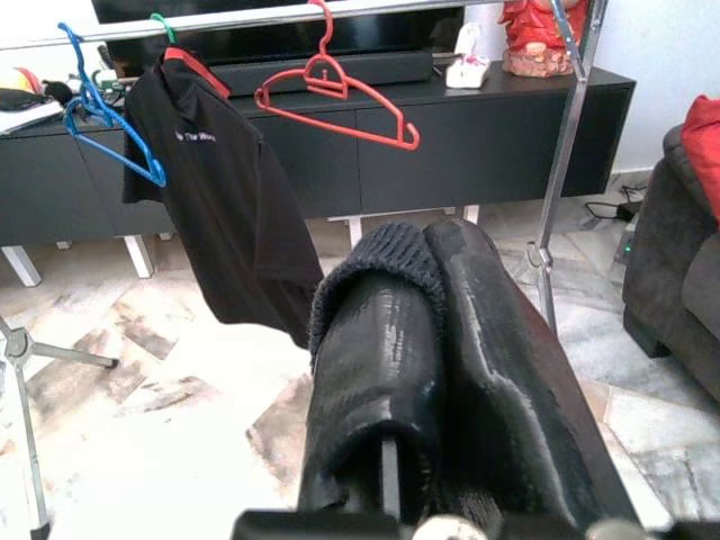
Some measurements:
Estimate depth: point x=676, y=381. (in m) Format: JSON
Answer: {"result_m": 1.085}
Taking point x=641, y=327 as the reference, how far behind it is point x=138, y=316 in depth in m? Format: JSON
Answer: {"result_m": 0.235}
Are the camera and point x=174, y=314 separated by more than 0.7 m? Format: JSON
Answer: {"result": true}
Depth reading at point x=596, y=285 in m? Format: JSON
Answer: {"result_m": 1.399}
